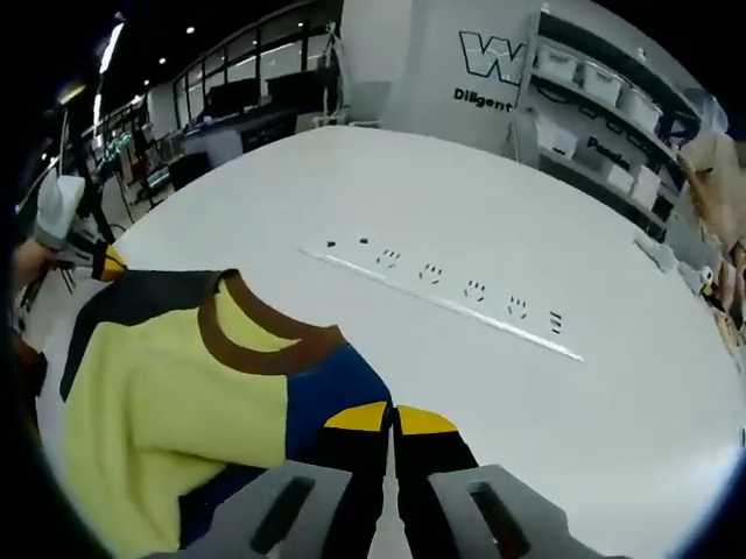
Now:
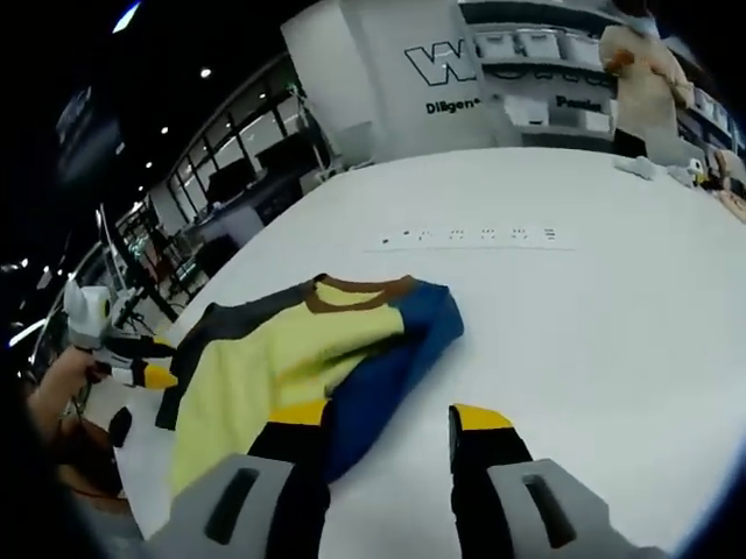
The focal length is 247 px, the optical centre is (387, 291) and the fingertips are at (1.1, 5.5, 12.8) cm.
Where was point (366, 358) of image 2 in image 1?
[225, 474]
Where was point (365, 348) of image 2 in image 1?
[223, 457]
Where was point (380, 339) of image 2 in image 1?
[246, 449]
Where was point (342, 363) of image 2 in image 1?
[194, 466]
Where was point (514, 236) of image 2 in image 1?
[510, 310]
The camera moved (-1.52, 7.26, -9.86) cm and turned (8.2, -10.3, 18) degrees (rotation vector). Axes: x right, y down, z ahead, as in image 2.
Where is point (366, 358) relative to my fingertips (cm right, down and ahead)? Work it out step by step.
Match in image 1: (225, 474)
Lens distortion: too large to triangulate
Estimated depth ≈ 17.8 cm
Right of the camera ≈ -1.5 cm
Down from the camera ≈ 5.0 cm
From the fingertips = (right, down, depth) - fingertips = (-1.5, 5.0, 17.8) - (1.1, 5.5, 12.8) = (-2.6, -0.5, 5.0) cm
Between the fingers? no
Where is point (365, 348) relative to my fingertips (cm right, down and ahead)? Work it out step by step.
Match in image 1: (223, 457)
Lens distortion: too large to triangulate
Estimated depth ≈ 18.2 cm
Right of the camera = (x - centre x) × depth / focal length = (365 - 387) × 18.2 / 247 = -1.6 cm
Down from the camera = (y - centre y) × depth / focal length = (348 - 291) × 18.2 / 247 = 4.2 cm
From the fingertips = (right, down, depth) - fingertips = (-1.6, 4.2, 18.2) - (1.1, 5.5, 12.8) = (-2.7, -1.3, 5.4) cm
Between the fingers? no
